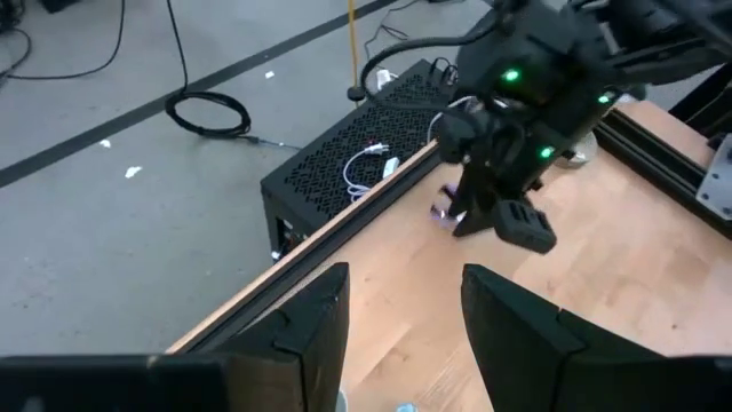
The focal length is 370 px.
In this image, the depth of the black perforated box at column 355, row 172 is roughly 3 ft.
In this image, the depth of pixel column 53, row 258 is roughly 4 ft.
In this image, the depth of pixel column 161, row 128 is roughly 5 ft.
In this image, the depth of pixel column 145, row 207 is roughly 4 ft.
